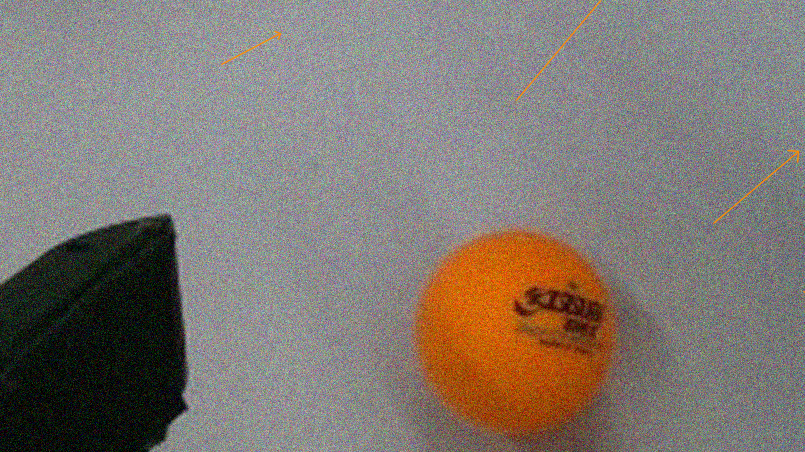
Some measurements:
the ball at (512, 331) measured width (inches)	1.5
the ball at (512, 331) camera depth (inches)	5.3
